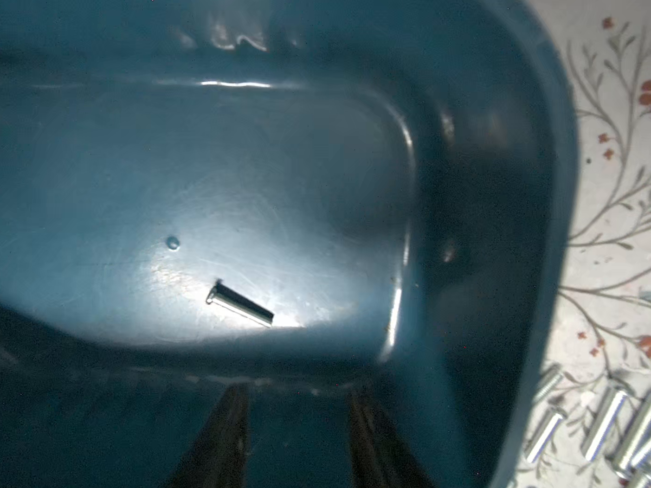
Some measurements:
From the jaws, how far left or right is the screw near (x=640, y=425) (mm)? right 167 mm
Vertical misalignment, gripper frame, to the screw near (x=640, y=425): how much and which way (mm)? down 64 mm
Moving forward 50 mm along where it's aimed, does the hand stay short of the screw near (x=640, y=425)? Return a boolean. false
